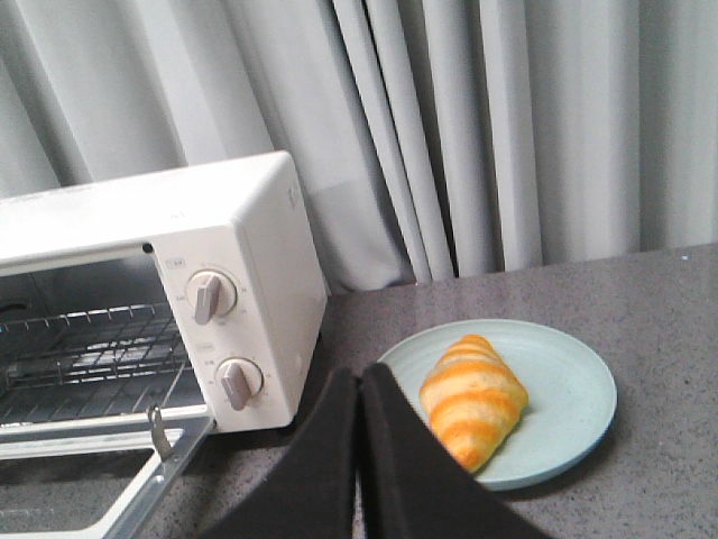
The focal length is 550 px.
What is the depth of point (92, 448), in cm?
45.1
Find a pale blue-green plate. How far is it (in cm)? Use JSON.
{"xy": [569, 382], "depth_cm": 45.8}
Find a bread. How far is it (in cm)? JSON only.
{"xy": [472, 398], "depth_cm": 40.9}
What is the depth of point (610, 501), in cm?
35.6
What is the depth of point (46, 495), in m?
0.461
